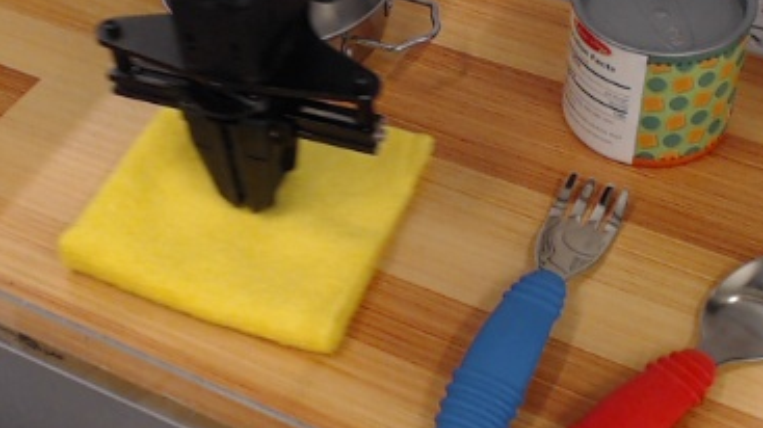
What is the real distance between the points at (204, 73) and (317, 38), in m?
0.040
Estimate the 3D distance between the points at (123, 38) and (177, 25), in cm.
3.5
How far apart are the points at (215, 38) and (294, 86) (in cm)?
3.0
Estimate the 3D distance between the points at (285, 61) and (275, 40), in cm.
0.8
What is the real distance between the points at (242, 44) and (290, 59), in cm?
2.3
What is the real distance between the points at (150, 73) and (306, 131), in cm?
6.1
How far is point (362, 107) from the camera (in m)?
0.419
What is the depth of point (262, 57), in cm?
41.4
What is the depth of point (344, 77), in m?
0.414
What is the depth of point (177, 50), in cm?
42.8
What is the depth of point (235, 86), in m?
0.418
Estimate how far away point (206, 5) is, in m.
0.395
